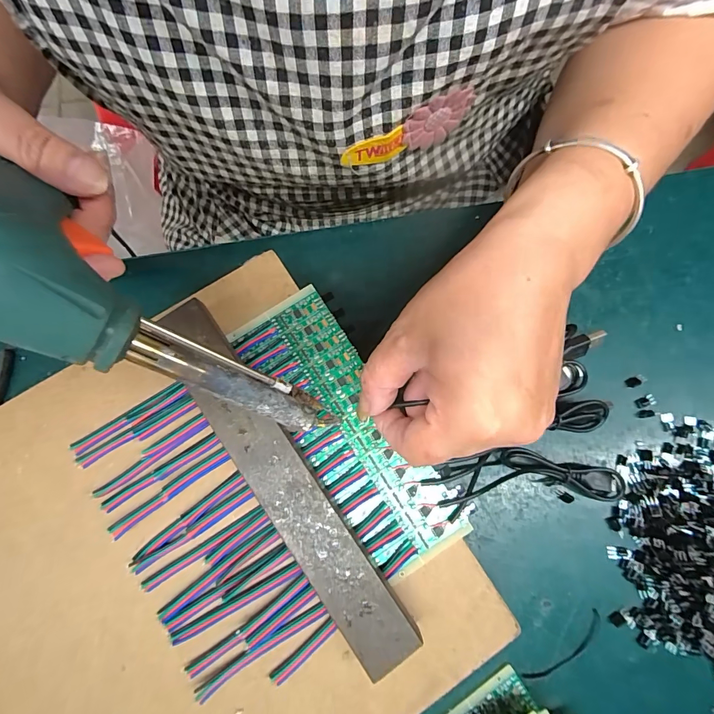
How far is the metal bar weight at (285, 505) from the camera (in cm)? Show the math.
Edges: (176, 307), (399, 663)
Actual span ≈ 22.3 cm
Span in pixels = √((399 − 176)² + (663 − 307)²) = 420 px
Focal length ≈ 380 px
Depth = focal length × actual span / span in pixels = 380 × 22.3 / 420 = 20.2 cm
